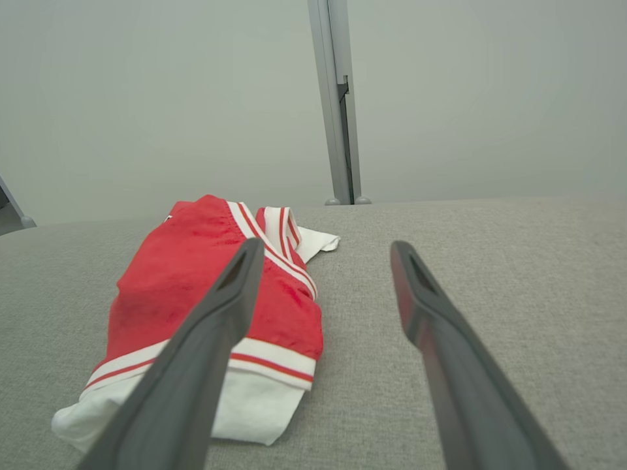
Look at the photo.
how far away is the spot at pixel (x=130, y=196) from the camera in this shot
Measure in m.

0.844 m

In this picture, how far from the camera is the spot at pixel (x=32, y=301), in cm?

33.0 cm

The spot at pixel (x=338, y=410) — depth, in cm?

18.4 cm

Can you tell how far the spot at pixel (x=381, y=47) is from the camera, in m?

0.554 m

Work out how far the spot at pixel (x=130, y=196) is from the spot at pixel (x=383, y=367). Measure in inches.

33.4 in

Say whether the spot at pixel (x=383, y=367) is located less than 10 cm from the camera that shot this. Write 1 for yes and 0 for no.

0

